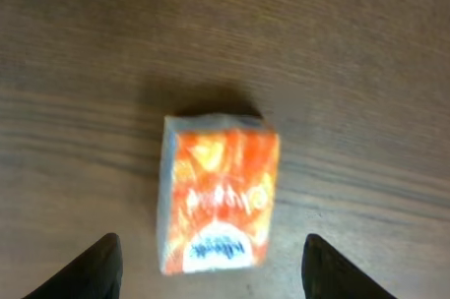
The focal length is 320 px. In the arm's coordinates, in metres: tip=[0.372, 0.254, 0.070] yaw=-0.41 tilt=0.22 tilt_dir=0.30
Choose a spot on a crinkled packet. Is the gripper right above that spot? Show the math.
Crinkled packet: pixel (221, 147)
Where the gripper would land: (189, 184)
Error right in the image ~ 0.013 m
Error up in the image ~ 0.017 m
Image right, in the arm's axes = (cos(yaw), sin(yaw)) = (cos(-0.41), sin(-0.41)) = (0.917, -0.399)
Image up, in the arm's axes = (-sin(yaw), cos(yaw)) = (0.399, 0.917)
Move = error right * image right + error up * image up = 0.013 * (0.917, -0.399) + 0.017 * (0.399, 0.917) = (0.019, 0.010) m
New position = tip + move = (0.372, 0.254) + (0.019, 0.010) = (0.391, 0.264) m
Length of the move = sqrt(0.019**2 + 0.010**2) = 0.021 m
Lined up (within 0.02 m)? 0.021 >= 0.02, so no
